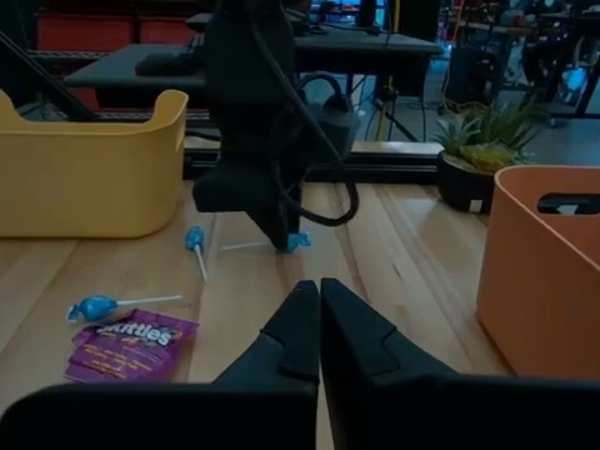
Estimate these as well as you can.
checking depth order, the spot at pixel <16, 274> or the spot at pixel <278, 336> nearer the camera? Reply in plain English. That's the spot at pixel <278, 336>.
How long would a straight line from the spot at pixel <566, 195> to the spot at pixel <360, 218> be? Reply in plain English. About 20.5 centimetres apart.
Report the depth value at the spot at pixel <255, 184>. Reply in plain English. Roughly 30.5 centimetres from the viewpoint.
Where along the depth axis is the spot at pixel <108, 288>, counting from the camera? Reply in plain English. 34.4 centimetres or so.
What's the range from the camera to the spot at pixel <360, 218>? Reply in plain English. About 49.3 centimetres.
